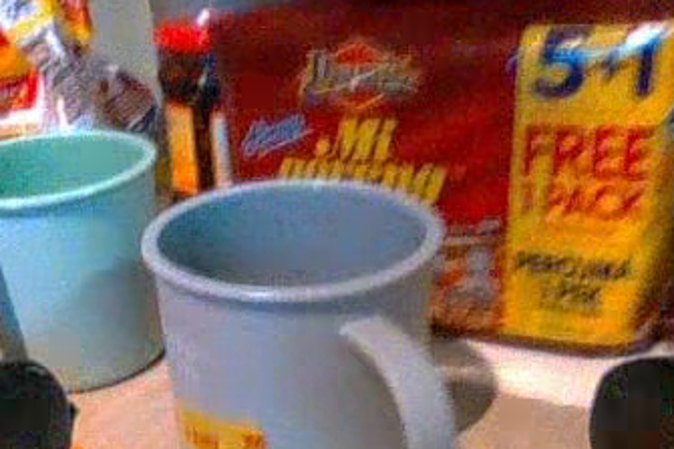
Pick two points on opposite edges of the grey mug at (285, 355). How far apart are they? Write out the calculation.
True span ≈ 7.4 cm
Edges: (168, 362), (429, 347)
Span in pixels = √((429 − 168)² + (362 − 347)²) = 261 px
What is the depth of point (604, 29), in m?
0.251
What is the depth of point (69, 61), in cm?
40.6
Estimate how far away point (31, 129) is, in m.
0.392
